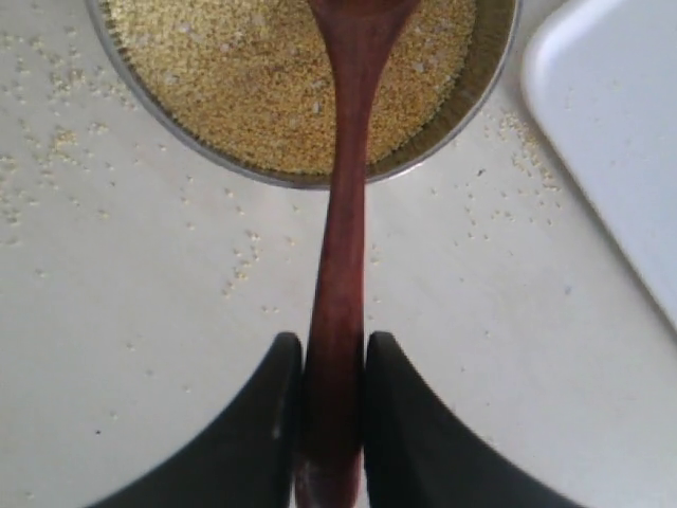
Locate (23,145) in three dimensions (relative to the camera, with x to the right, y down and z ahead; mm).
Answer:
(-123, -34, 206)

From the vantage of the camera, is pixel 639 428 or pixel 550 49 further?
pixel 639 428

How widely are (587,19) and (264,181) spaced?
19.2 centimetres

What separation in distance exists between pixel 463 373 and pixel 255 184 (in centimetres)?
13.7

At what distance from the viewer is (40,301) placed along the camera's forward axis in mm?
212

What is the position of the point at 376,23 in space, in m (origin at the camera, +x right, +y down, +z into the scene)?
(0.010, -0.054, 0.135)

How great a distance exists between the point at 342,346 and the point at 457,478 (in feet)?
0.133

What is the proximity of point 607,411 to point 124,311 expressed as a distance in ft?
0.811

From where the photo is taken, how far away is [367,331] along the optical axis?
0.804 ft

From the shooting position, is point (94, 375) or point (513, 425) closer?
point (94, 375)

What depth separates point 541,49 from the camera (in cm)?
24.7

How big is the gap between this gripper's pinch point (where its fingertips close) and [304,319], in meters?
0.119

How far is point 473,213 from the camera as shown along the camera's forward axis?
0.253 m

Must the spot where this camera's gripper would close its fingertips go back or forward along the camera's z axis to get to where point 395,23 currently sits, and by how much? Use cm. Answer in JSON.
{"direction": "forward", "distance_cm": 1.8}

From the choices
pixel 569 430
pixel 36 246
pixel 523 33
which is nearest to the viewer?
pixel 36 246

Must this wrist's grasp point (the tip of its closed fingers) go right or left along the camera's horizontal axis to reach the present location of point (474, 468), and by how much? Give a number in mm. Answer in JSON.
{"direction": "right", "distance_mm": 18}

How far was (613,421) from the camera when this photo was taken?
27.9 cm

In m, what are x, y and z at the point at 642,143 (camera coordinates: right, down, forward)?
(0.157, -0.046, 0.270)

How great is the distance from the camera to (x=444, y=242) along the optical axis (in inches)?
9.87

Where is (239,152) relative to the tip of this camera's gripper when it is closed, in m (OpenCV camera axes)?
(-0.032, -0.059, 0.057)

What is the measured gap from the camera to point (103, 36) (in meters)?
0.151

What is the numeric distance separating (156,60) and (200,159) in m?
0.059

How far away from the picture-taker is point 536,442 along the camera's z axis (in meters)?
0.269

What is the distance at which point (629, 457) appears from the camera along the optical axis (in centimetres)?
28.3

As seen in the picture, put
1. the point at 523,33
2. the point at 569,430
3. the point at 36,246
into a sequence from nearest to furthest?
the point at 36,246 → the point at 523,33 → the point at 569,430

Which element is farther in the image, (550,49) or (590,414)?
(590,414)

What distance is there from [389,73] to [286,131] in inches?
1.77
